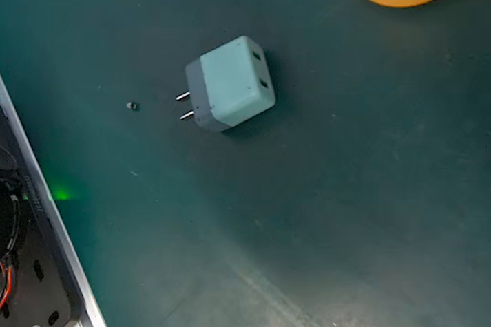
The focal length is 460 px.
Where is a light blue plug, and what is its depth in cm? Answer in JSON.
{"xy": [230, 83], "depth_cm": 27.2}
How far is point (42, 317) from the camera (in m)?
0.320
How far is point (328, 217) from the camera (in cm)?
25.9
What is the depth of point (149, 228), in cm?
30.9
